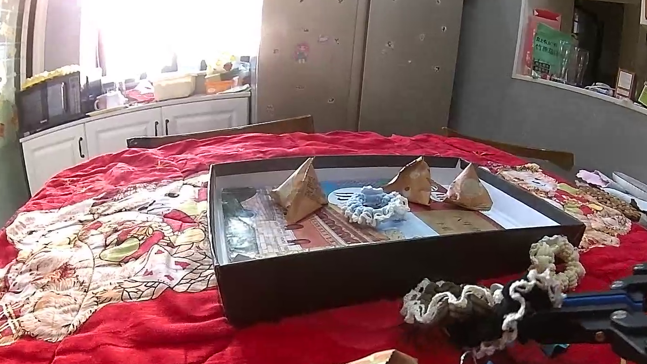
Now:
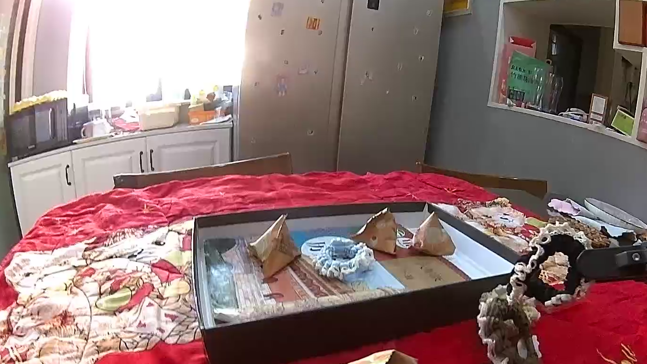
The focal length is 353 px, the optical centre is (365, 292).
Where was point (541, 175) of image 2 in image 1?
[568, 148]
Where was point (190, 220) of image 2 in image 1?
[207, 172]
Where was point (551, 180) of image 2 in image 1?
[577, 154]
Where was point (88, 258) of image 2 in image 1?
[95, 212]
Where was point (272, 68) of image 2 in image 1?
[291, 35]
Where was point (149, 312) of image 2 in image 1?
[157, 260]
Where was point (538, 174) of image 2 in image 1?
[564, 147]
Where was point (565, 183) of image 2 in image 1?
[591, 158]
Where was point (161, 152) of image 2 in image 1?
[177, 122]
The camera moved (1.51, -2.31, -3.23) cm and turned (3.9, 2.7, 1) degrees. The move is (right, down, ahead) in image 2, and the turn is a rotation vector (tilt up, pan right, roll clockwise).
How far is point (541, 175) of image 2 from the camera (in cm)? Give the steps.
Same point in image 1: (568, 148)
Lens distortion: too large to triangulate
Estimated depth ≈ 113.8 cm
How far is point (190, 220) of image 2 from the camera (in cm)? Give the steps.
Same point in image 1: (207, 172)
Lens distortion: too large to triangulate
Estimated depth ≈ 45.6 cm
